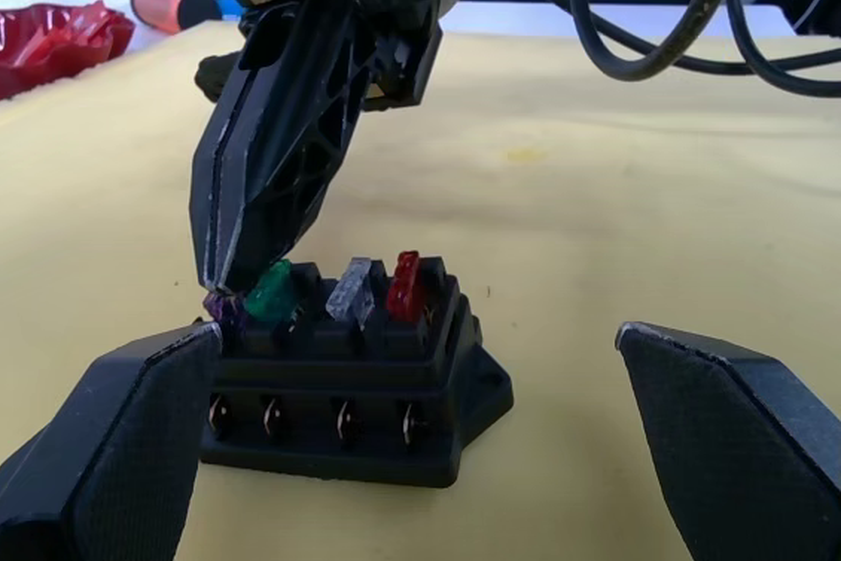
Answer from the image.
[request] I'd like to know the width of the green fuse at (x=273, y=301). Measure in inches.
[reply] 0.4 inches
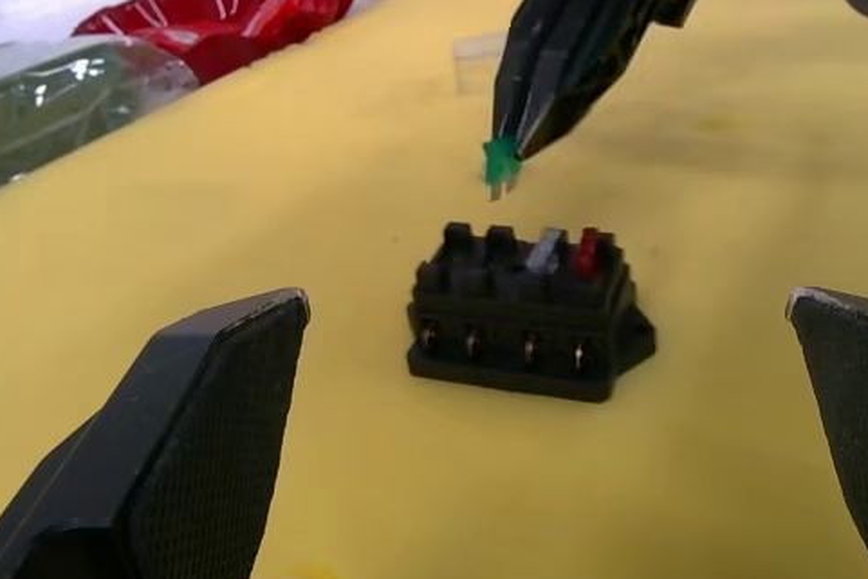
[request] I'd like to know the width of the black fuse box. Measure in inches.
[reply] 1.7 inches
